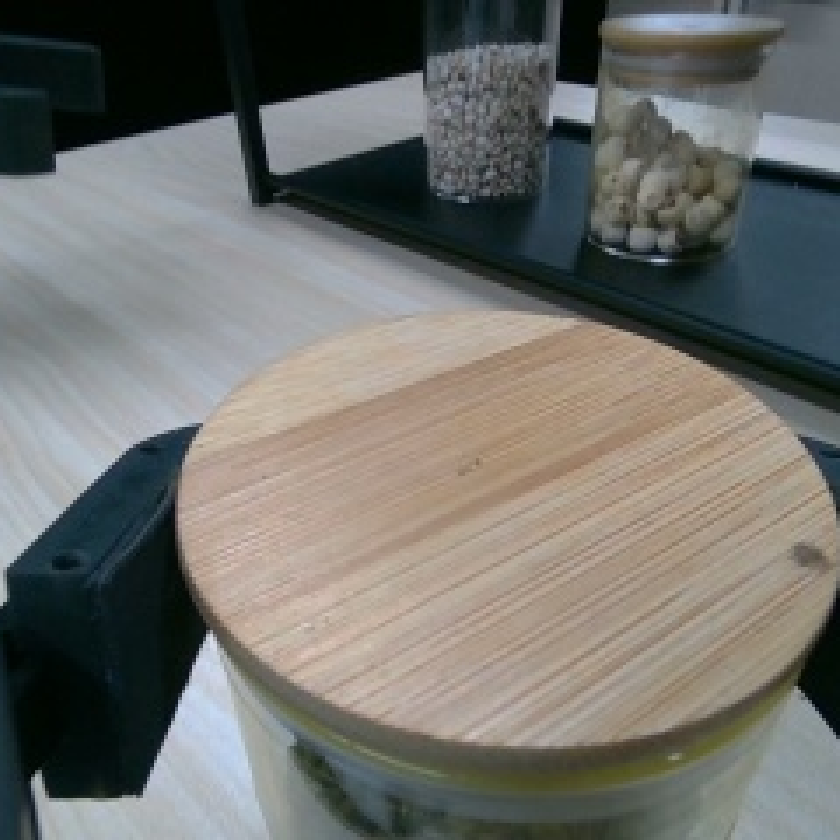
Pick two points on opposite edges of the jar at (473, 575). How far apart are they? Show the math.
Physical size ≈ 5.8 cm
Edges: (187, 575), (838, 575)
Size in the image = 838 - 187 = 651 px
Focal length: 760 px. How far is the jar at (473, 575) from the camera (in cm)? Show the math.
Distance from the camera = focal length * physical size / size in the image = 760 * 5.8 / 651 = 6.8 cm
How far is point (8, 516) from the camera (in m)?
0.234
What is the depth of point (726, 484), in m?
0.078
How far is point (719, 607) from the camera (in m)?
0.065
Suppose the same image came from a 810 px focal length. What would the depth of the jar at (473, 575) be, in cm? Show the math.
Distance from the camera = focal length * physical size / size in the image = 810 * 5.8 / 651 = 7.2 cm
